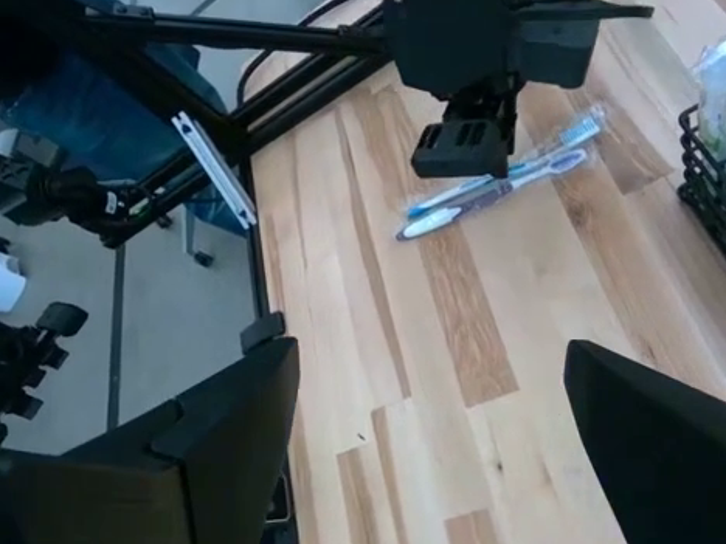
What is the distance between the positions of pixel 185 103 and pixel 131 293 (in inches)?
70.56

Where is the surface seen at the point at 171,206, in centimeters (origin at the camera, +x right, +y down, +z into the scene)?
(-27.3, -9.3, 73.1)

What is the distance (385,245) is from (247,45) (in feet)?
0.857

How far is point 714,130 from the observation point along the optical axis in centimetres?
24.6

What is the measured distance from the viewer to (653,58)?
41.1 centimetres

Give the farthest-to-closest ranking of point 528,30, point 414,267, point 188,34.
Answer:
point 188,34 → point 414,267 → point 528,30

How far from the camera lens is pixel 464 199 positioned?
1.503 feet

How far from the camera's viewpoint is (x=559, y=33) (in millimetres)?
271

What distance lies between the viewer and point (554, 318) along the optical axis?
386mm

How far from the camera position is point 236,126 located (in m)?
0.655

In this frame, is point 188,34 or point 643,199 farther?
point 188,34

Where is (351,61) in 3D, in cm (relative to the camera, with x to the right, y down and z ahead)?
(-1.3, -24.7, 59.1)

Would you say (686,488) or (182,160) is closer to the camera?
(686,488)

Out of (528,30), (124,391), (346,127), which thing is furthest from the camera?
(124,391)

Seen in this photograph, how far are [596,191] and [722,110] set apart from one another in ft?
0.583

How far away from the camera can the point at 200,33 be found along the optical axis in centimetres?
51.5

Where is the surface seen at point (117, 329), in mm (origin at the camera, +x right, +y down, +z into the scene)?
(-1028, 241, 2149)

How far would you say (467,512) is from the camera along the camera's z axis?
374mm

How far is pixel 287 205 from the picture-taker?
600mm

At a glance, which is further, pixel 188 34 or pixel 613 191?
pixel 188 34

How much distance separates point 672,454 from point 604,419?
0.018m

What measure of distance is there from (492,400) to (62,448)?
221.9 centimetres

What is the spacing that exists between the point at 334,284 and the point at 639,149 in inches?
11.93
